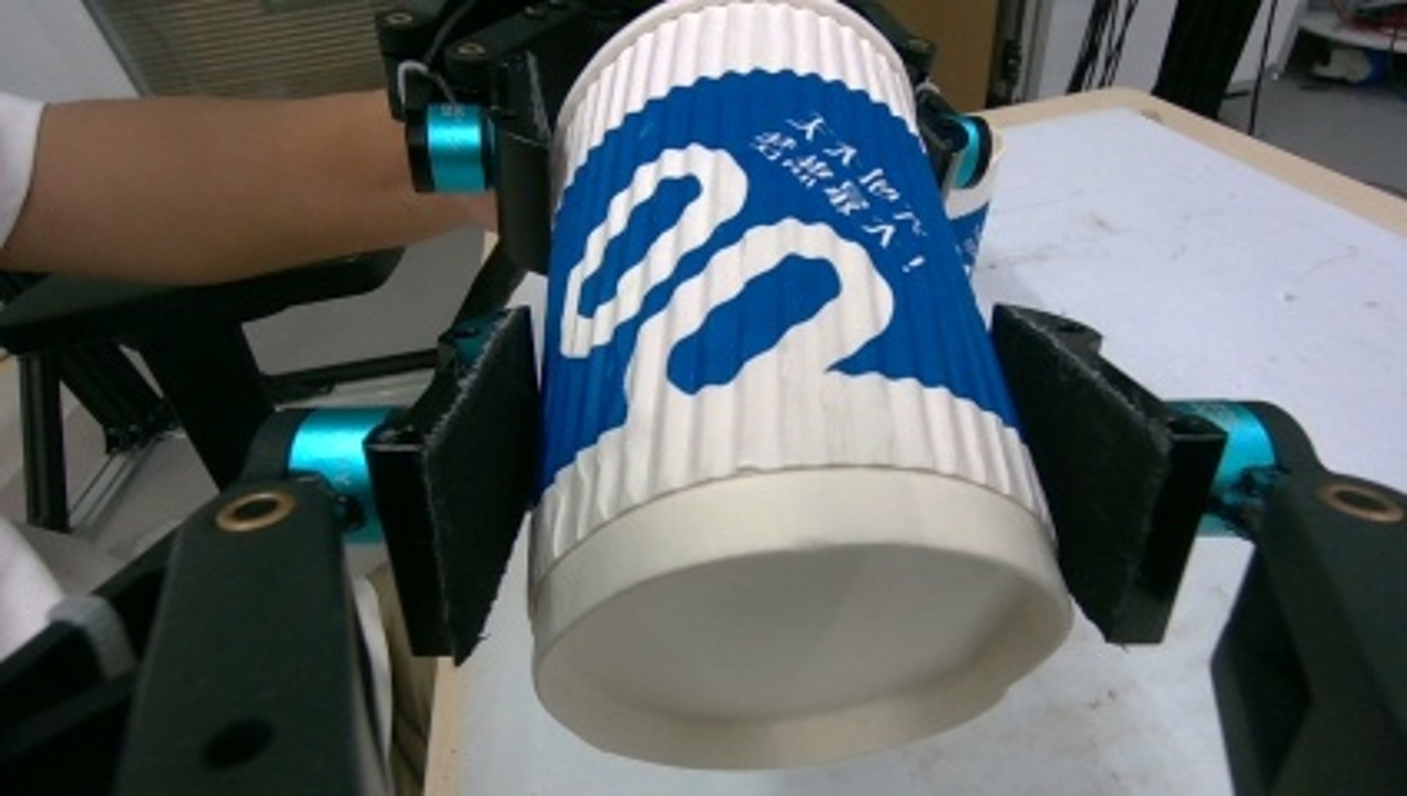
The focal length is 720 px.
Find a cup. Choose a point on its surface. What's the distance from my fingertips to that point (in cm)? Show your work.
Where the fingertips would meet: at (760, 439), depth ~ 11.2 cm
Cup: at (798, 601), depth ~ 7.4 cm
Forward = object depth - fingertip depth = 7.4 - 11.2 = -3.8 cm
Right of the fingertips ~ 0.1 cm
Down from the fingertips ~ 1.4 cm
Total distance = sqrt(forward**2 + right**2 + down**2) = sqrt((-3.8)**2 + 0.1**2 + 1.4**2) = 4.1 cm
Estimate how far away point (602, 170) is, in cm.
10.1
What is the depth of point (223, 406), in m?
0.455
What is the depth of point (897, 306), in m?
0.083
